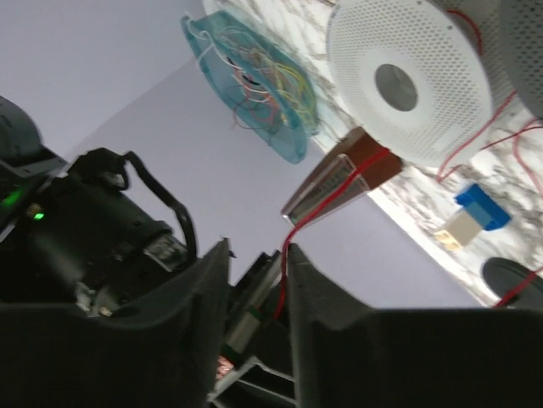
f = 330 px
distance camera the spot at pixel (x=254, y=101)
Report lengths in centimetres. 82.2cm.
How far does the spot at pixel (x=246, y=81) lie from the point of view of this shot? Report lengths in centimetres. 82.0cm.
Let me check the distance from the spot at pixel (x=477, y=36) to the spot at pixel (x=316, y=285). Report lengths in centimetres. 32.1cm.
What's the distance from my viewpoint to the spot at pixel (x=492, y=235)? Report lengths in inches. 19.0in.
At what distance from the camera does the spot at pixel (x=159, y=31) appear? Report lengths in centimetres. 79.4cm.
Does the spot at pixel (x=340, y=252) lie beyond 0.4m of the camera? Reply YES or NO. YES.
